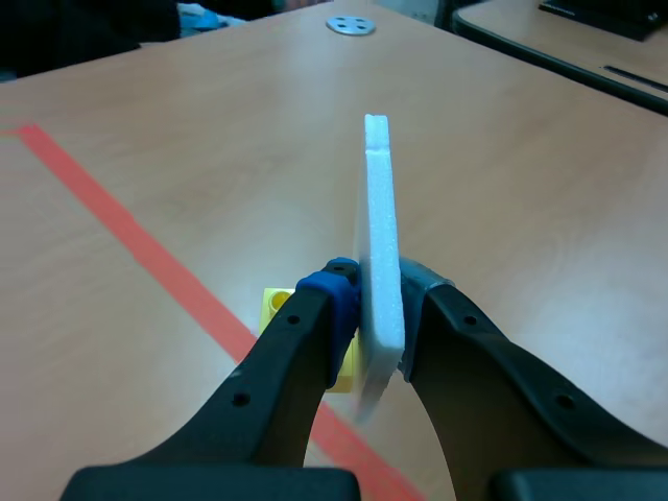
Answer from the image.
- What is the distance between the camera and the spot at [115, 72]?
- roughly 44.7 centimeters
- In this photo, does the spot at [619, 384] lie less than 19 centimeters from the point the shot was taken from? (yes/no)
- no
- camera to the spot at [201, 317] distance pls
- roughly 26.1 centimeters
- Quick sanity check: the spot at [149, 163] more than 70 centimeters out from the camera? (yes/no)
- no
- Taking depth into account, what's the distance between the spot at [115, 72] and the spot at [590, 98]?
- roughly 57.4 centimeters
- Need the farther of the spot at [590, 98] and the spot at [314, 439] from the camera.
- the spot at [590, 98]
